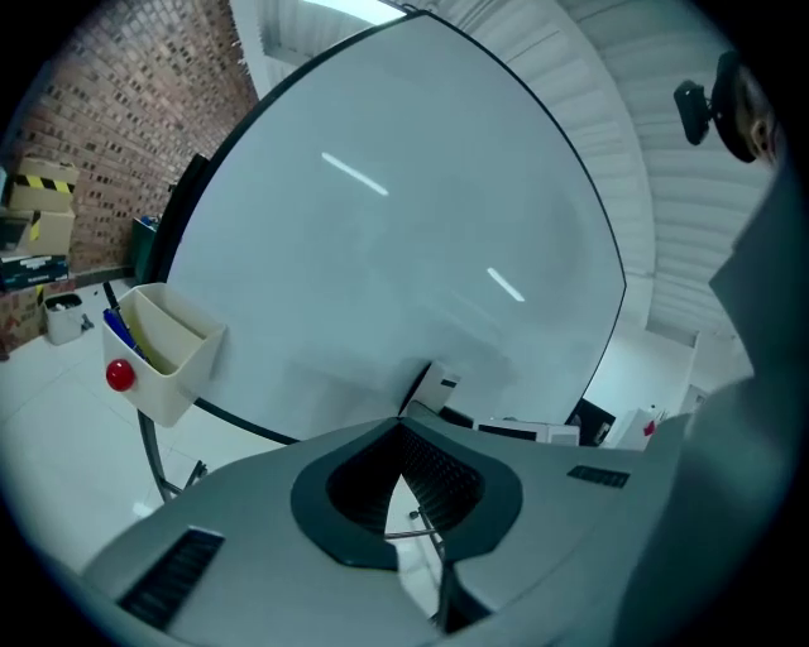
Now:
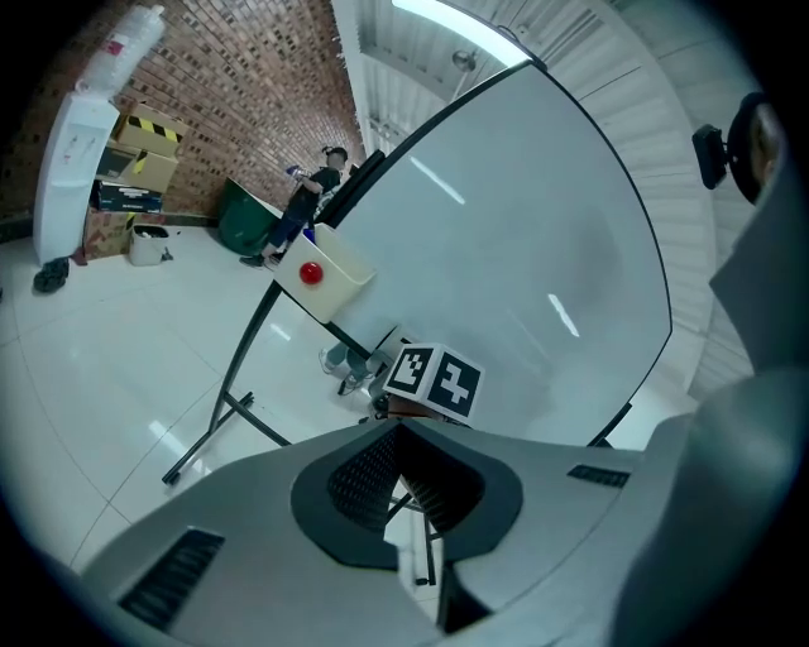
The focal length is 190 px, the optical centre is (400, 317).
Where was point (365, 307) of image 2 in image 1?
[231, 376]
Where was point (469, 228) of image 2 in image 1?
[338, 228]
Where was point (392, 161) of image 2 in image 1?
[216, 164]
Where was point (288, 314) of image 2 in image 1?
hidden
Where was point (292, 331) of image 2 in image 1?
hidden
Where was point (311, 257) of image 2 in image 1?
[120, 349]
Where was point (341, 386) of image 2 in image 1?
hidden
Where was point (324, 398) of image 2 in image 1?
hidden
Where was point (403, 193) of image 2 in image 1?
[233, 205]
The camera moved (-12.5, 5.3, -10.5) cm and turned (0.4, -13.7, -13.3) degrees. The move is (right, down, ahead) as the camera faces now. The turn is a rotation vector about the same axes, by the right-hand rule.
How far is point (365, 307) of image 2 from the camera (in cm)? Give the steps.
Same point in image 1: (231, 376)
Lens distortion: too large to triangulate
Depth ≈ 36.2 cm
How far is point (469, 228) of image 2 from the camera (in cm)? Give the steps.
Same point in image 1: (338, 228)
Lens distortion: too large to triangulate
Depth ≈ 32.4 cm
